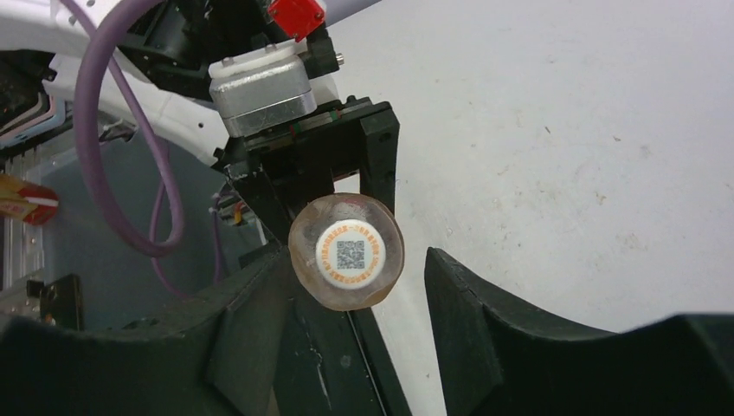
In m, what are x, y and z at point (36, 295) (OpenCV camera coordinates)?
(-0.576, 0.154, 0.652)

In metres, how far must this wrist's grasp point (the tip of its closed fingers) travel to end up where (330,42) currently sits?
0.094

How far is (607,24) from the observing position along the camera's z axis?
0.599m

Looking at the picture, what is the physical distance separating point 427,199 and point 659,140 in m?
0.332

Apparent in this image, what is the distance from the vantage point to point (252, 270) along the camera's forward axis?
11.3 centimetres

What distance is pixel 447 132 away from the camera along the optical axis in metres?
0.599

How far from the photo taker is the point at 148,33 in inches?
10.72

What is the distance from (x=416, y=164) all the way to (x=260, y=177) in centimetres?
40.8

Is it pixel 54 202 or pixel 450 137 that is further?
pixel 54 202

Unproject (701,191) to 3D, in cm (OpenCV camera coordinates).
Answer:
(44.2, -2.0, 48.6)

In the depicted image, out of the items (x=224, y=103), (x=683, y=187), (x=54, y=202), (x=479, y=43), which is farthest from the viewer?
(x=54, y=202)

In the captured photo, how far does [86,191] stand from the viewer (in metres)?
0.723

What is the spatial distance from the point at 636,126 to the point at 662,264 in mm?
199

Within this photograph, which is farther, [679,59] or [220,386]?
[679,59]

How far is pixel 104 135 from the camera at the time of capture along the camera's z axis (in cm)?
73.7

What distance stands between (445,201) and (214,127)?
33.6 cm

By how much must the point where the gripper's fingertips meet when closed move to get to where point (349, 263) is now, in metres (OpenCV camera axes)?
(-0.003, 0.004, 0.002)

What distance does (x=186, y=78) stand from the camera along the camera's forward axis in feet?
0.917

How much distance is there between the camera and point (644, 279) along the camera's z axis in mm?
466

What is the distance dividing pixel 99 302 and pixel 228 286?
2.268 feet

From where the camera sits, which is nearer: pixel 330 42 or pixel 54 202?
pixel 330 42

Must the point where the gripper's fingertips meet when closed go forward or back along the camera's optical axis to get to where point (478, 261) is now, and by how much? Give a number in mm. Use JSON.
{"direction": "forward", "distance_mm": 371}

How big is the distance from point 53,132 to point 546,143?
97.0cm

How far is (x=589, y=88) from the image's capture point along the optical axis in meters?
0.570

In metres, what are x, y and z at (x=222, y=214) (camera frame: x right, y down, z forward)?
(-0.235, 0.012, 0.619)

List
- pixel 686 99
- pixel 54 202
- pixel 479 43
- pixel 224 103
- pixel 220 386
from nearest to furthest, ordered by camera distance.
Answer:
pixel 220 386, pixel 224 103, pixel 686 99, pixel 479 43, pixel 54 202

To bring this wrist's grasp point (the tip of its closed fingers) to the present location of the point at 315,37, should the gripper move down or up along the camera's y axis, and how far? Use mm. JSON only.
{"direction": "up", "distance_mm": 93}
